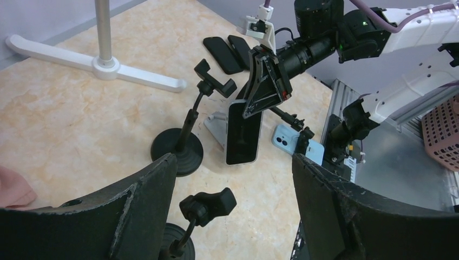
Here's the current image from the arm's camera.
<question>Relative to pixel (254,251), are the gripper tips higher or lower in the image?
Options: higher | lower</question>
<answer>higher</answer>
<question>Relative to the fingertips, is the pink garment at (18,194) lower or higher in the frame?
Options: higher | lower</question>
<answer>lower</answer>
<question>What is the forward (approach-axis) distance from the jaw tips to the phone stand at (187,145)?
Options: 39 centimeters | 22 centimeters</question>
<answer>22 centimeters</answer>
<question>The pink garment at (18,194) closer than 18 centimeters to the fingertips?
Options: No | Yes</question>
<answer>No</answer>
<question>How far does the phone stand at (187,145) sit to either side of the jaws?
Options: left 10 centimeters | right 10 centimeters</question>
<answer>left 10 centimeters</answer>
